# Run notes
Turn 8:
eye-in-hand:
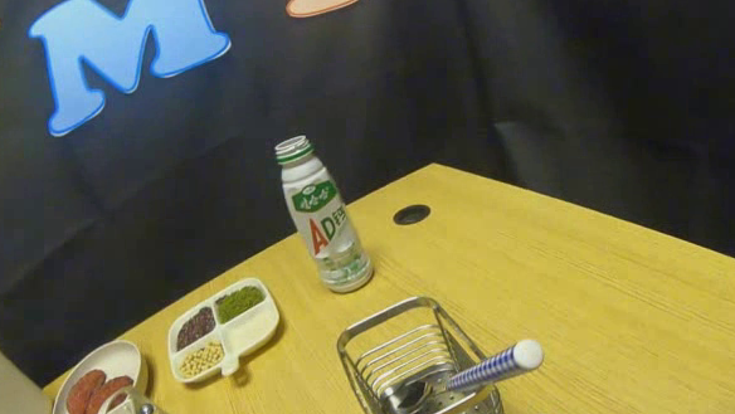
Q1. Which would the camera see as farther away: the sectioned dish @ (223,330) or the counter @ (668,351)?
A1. the sectioned dish

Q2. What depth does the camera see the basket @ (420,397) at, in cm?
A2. 24.6 centimeters

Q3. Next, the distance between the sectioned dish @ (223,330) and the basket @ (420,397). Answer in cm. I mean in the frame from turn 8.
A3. 28.5 centimeters

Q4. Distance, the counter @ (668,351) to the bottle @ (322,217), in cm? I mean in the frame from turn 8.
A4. 34.5 centimeters

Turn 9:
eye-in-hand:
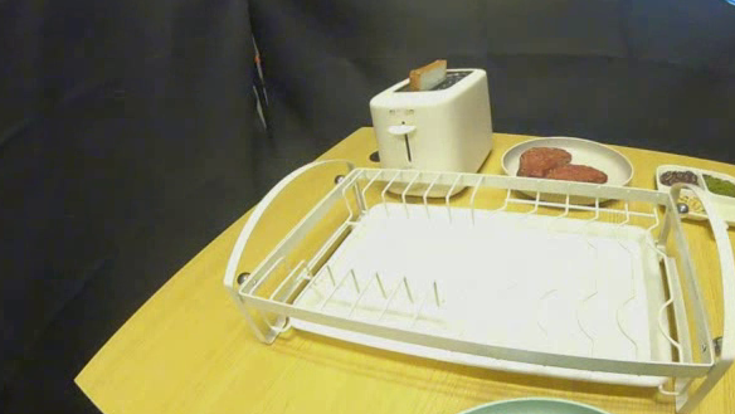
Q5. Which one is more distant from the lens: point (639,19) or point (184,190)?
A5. point (184,190)

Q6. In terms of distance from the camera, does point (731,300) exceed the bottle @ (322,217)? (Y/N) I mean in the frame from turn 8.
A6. N

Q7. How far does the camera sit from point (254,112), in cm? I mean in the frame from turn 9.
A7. 99.1 centimeters

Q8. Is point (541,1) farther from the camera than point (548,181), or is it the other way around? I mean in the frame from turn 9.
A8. point (541,1)

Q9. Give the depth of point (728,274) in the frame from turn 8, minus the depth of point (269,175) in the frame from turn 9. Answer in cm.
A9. -80.2 centimeters

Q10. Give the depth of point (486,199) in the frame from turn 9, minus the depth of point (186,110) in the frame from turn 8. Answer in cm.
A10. -15.3 centimeters

